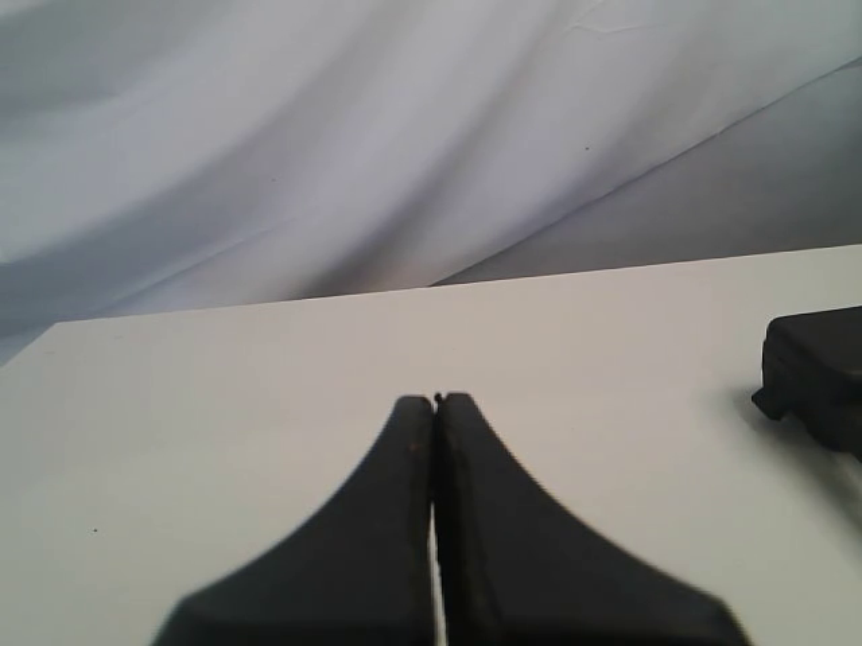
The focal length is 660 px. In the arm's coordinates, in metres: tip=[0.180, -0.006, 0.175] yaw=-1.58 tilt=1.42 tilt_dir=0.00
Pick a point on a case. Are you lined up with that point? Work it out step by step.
Case: pixel (816, 370)
Where the gripper would land, going straight down: below the picture
Error right in the picture ≈ 0.215 m
Error up in the picture ≈ 0.239 m
Picture right, in the arm's axes = (cos(yaw), sin(yaw)) = (cos(-1.58), sin(-1.58)) = (-0.009, -1.000)
Picture up, in the arm's axes = (-sin(yaw), cos(yaw)) = (1.000, -0.009)
Move = error right × picture right + error up × picture up = 0.215 × (-0.009, -1.000) + 0.239 × (1.000, -0.009) = (0.237, -0.217) m
Target = tip + move = (0.180, -0.006) + (0.237, -0.217) = (0.417, -0.223) m
Distance to move = √(0.237² + (-0.217)²) = 0.321 m
Lined up (within 0.02 m)? 0.321 ≥ 0.02, so no
